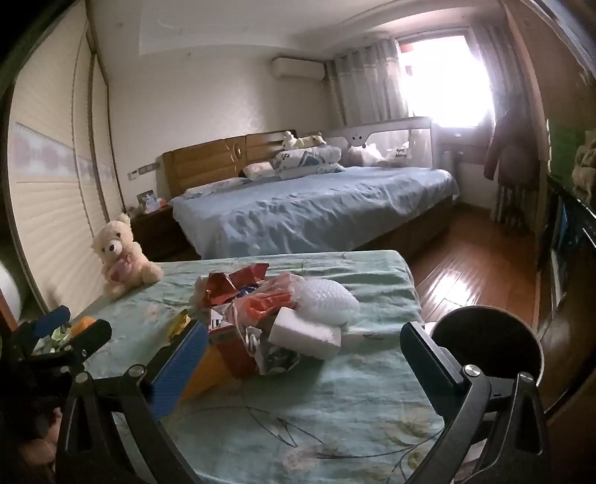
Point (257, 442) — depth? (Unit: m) 0.157
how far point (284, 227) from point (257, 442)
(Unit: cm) 60.0
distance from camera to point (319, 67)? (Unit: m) 2.484
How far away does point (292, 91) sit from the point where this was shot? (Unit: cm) 257.2
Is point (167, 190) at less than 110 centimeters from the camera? no
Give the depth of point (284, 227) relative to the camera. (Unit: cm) 69.9
